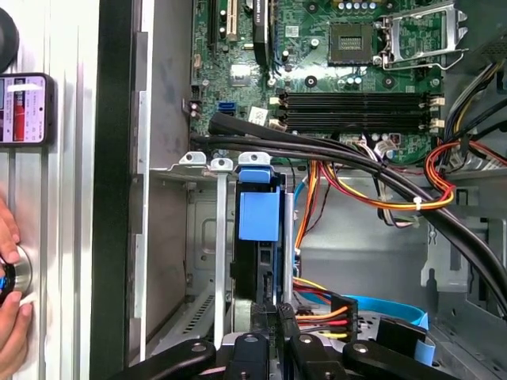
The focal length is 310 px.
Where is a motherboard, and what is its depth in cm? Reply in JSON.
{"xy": [293, 66], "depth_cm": 31.0}
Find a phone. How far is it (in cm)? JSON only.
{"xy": [27, 94], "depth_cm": 33.6}
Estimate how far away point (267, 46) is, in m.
0.256
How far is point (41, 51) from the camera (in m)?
0.348
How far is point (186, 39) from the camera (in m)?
0.305
